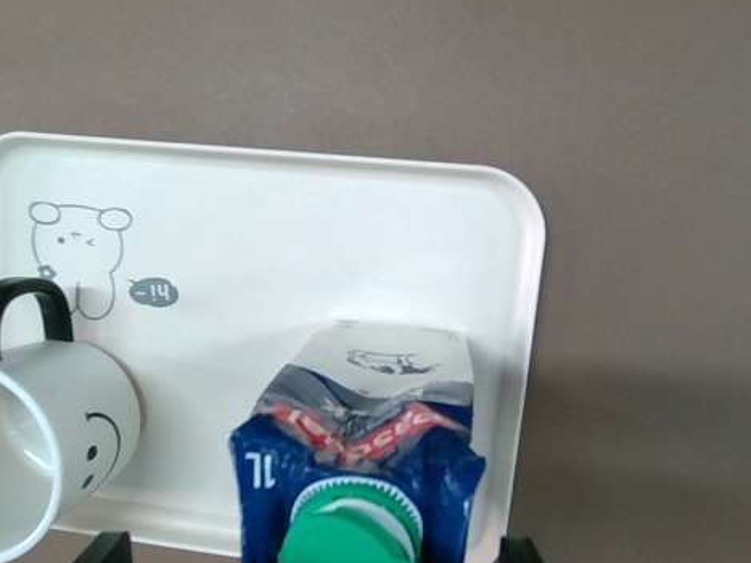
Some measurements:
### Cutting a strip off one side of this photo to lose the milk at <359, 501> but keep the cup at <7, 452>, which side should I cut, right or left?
Right.

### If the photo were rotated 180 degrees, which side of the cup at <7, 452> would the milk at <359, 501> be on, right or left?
Left.

